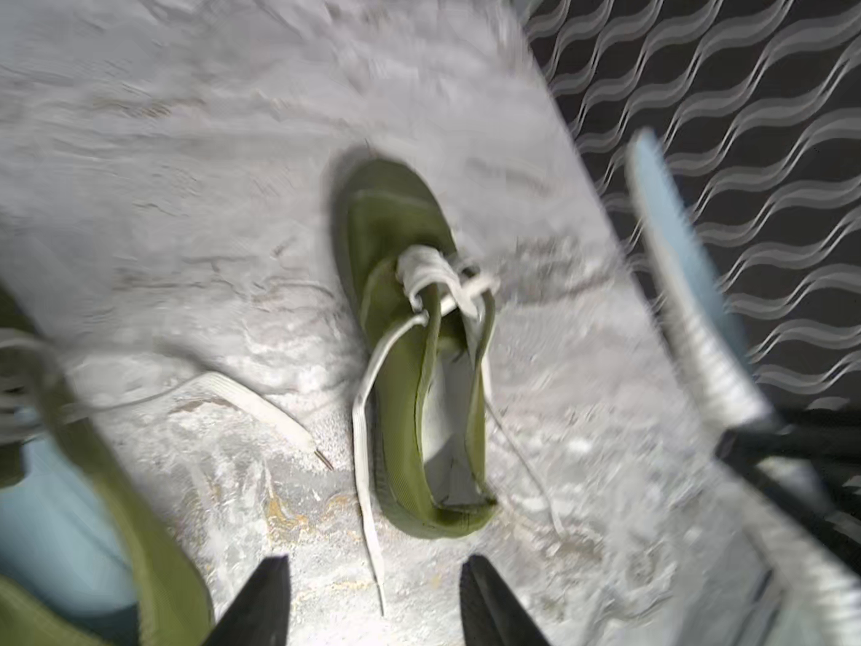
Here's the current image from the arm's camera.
Measured along the approach axis, the fingertips are short of the insole near 37,531 by 75 mm.
The distance between the camera and the green shoe near 426,321 comes out to 241 mm.
To be in line with the green shoe near 426,321, the fingertips should slide 28 mm to the right.
